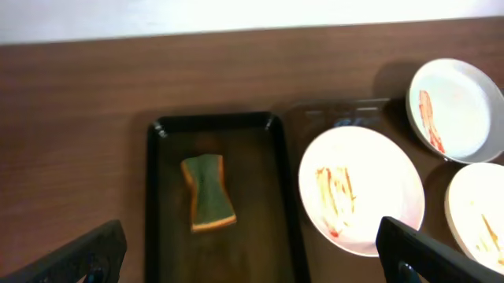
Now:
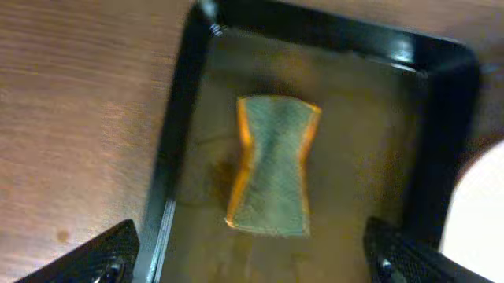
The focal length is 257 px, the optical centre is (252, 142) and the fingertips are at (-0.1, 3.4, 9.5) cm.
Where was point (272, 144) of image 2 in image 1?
[202, 177]
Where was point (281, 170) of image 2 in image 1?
[211, 190]
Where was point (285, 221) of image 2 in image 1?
[220, 213]
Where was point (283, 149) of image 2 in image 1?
[209, 179]
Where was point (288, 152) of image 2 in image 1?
[212, 179]
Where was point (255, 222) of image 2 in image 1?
[203, 219]
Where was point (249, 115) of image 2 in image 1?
[187, 167]
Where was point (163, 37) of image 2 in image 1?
[134, 146]
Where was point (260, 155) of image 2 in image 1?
[198, 185]
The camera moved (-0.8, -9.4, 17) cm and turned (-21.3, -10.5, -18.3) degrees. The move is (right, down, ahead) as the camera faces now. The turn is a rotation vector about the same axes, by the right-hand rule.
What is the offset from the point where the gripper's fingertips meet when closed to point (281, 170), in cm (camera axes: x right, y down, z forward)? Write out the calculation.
Match in image 1: (211, 190)
Lens distortion: small
Without the rotation = (211, 190) rotated by (21.3, 10.5, 18.3) degrees = (261, 87)
Disparity in y = 87 - 170 = -83 px
Pixels from centre = 87 - 142 = -55 px
Depth = (focal length * move down - pixels from centre * move ahead) / disparity = (257 * (-9.4) - (-55) * 17) / (-83) = (-2415.8 - (-935)) / (-83) = -1480.8 / (-83) = 17.8 cm
Right of the camera = (x - centre x) * depth / focal length = (281 - 252) * 17.8 / 257 = 2.0 cm
Down from the camera = (y - centre y) * depth / focal length = (170 - 142) * 17.8 / 257 = 1.9 cm
From the fingertips = (right, down, depth) - fingertips = (2.0, 1.9, 17.8) - (-0.1, 3.4, 9.5) = (2.1, -1.5, 8.3) cm
Is that point where the fingertips would close? no
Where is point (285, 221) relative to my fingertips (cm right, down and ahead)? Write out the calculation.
Match in image 1: (220, 213)
Lens distortion: small
Without the rotation = (220, 213) rotated by (21.3, 10.5, 18.3) degrees = (262, 111)
Disparity in y = 111 - 221 = -110 px
Pixels from centre = 111 - 142 = -31 px
Depth = (focal length * move down - pixels from centre * move ahead) / disparity = (257 * (-9.4) - (-31) * 17) / (-110) = (-2415.8 - (-527)) / (-110) = -1888.8 / (-110) = 17.2 cm
Right of the camera = (x - centre x) * depth / focal length = (285 - 252) * 17.2 / 257 = 2.2 cm
Down from the camera = (y - centre y) * depth / focal length = (221 - 142) * 17.2 / 257 = 5.3 cm
From the fingertips = (right, down, depth) - fingertips = (2.2, 5.3, 17.2) - (-0.1, 3.4, 9.5) = (2.3, 1.9, 7.7) cm
Is that point where the fingertips would close? no
